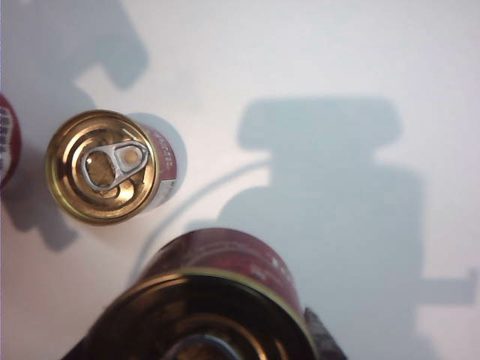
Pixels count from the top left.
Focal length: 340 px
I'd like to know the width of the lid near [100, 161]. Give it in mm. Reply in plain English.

The width across the lid near [100, 161] works out to 53 millimeters.

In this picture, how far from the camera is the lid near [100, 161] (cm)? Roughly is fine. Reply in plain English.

The range from the camera to the lid near [100, 161] is 16 centimeters.

